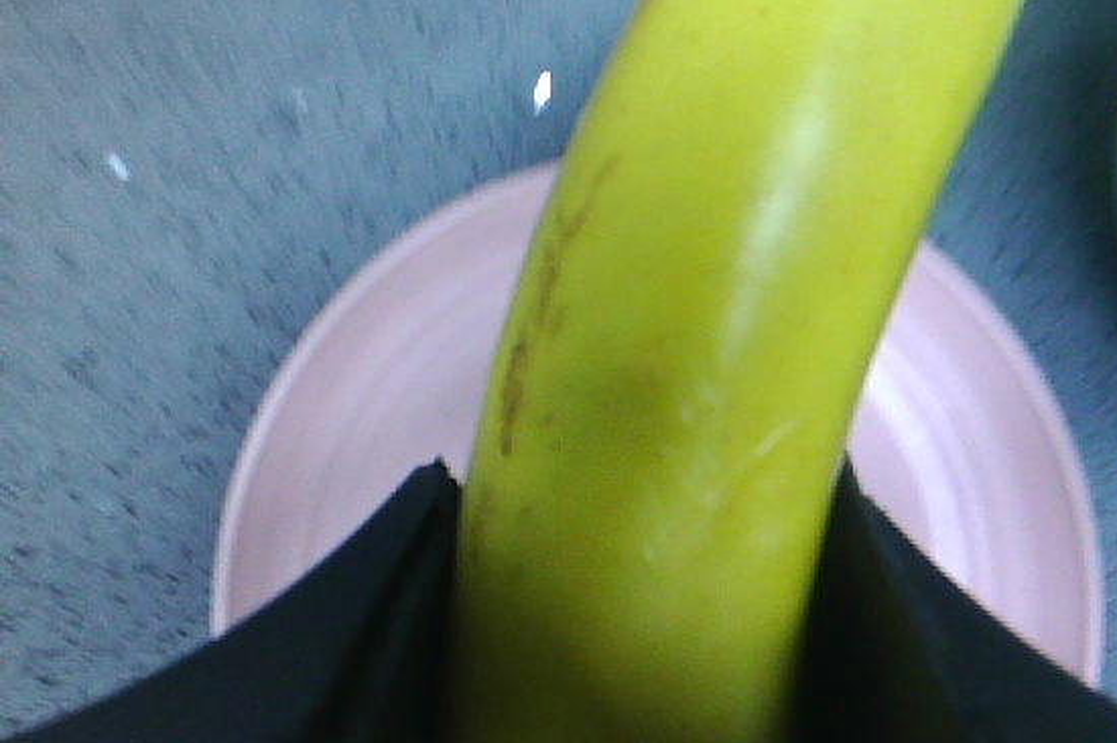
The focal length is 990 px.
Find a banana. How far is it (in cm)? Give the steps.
Location: (797, 78)
Edges: (514, 300), (855, 401)
Span in the image = sqrt((855 - 514)**2 + (401 - 300)**2) = 356 px
Actual span ~ 3.5 cm
Distance from the camera = focal length * actual span / span in the image = 990 * 3.5 / 356 = 9.7 cm
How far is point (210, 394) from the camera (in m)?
0.236
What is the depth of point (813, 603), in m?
0.107
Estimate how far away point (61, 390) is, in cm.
23.3
